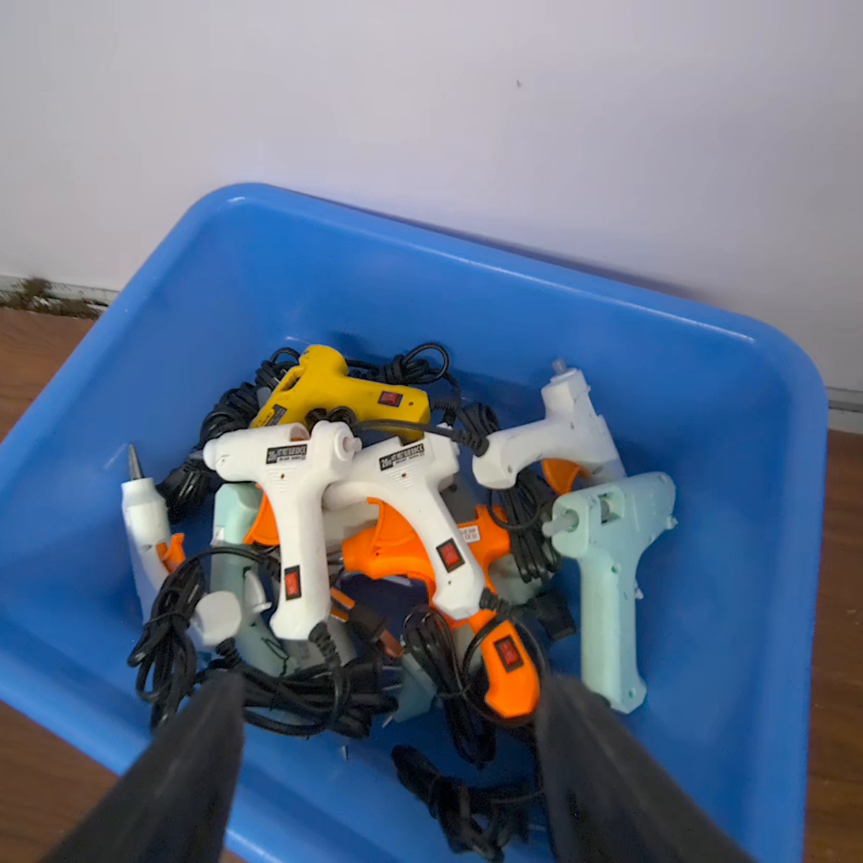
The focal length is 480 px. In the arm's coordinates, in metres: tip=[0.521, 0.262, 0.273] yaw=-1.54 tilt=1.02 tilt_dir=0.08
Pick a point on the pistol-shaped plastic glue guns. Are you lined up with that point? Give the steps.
Pistol-shaped plastic glue guns: at (300, 506)
Where the gripper would land if it went straight down: (408, 740)
Error right in the picture ≈ -0.052 m
Error up in the picture ≈ 0.096 m
Picture right, in the arm's axes = (cos(yaw), sin(yaw)) = (cos(-1.54), sin(-1.54)) = (0.031, -1.000)
Picture up, in the arm's axes = (-sin(yaw), cos(yaw)) = (1.000, 0.031)
Move = error right × picture right + error up × picture up = -0.052 × (0.031, -1.000) + 0.096 × (1.000, 0.031) = (0.094, 0.055) m
Goal = tip + move = (0.521, 0.262) + (0.094, 0.055) = (0.615, 0.317) m
Distance to move = √(0.094² + 0.055²) = 0.109 m
Lined up (within 0.02 m)? 0.109 ≥ 0.02, so no
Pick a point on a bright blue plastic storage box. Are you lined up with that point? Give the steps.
Bright blue plastic storage box: at (18, 539)
Where the gripper would land if it went straight down: (408, 740)
Error right in the picture ≈ -0.216 m
Error up in the picture ≈ 0.088 m
Picture right, in the arm's axes = (cos(yaw), sin(yaw)) = (cos(-1.54), sin(-1.54)) = (0.031, -1.000)
Picture up, in the arm's axes = (-sin(yaw), cos(yaw)) = (1.000, 0.031)
Move = error right × picture right + error up × picture up = -0.216 × (0.031, -1.000) + 0.088 × (1.000, 0.031) = (0.081, 0.219) m
Goal = tip + move = (0.521, 0.262) + (0.081, 0.219) = (0.602, 0.481) m
Distance to move = √(0.081² + 0.219²) = 0.233 m
Lined up (within 0.02 m)? 0.233 ≥ 0.02, so no
